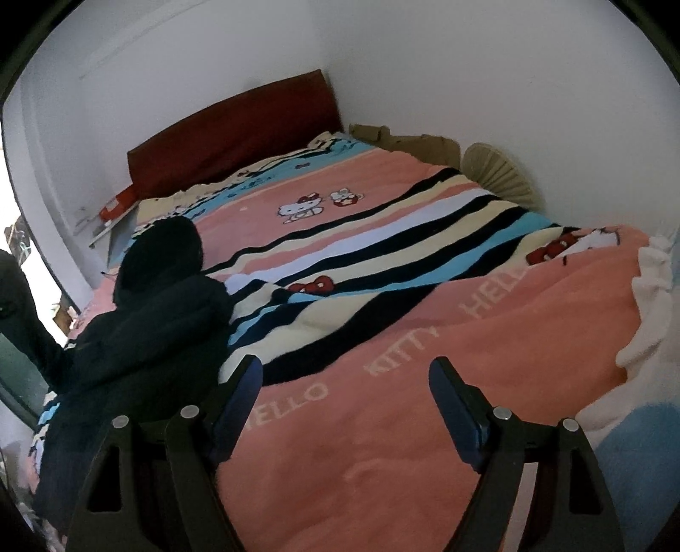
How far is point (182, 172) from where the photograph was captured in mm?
1352

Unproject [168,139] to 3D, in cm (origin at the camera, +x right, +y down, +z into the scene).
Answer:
(-116.4, -98.7, 122.1)

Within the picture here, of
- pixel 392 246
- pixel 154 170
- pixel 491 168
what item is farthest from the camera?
pixel 154 170

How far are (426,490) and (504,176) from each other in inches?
24.04

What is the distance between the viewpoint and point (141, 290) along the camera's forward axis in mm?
491

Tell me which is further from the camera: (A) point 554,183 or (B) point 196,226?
(B) point 196,226

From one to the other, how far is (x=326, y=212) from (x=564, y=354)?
630 millimetres

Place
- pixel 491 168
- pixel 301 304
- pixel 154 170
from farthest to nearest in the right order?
pixel 154 170, pixel 491 168, pixel 301 304

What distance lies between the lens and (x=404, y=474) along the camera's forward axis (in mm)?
162

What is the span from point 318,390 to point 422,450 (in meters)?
0.122

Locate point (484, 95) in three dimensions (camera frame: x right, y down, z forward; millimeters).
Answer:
(325, -454, 421)

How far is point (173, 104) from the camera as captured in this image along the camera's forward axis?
1.147 m

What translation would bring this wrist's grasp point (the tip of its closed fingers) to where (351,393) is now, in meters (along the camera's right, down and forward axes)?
(0.004, 0.063, 0.109)

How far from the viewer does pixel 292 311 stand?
1.093 ft

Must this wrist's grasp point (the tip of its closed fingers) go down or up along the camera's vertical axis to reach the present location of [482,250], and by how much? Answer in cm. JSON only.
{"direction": "up", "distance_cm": 9.6}

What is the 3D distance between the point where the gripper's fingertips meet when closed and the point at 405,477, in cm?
12.1

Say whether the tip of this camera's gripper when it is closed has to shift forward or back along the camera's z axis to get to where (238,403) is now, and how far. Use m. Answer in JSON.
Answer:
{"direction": "back", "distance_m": 0.046}

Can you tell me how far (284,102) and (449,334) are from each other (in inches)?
67.48

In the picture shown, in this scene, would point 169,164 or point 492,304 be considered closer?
point 492,304

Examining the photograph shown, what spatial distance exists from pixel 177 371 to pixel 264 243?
0.418 m

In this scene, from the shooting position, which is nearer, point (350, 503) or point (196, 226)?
point (350, 503)

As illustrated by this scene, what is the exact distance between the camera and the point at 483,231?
39.6cm

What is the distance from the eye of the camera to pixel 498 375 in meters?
0.183

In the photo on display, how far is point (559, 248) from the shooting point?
0.259 m

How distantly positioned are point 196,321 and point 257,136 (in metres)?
1.495

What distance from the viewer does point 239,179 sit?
1308 mm

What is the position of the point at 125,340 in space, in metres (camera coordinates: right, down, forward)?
(-0.317, 0.074, 0.273)
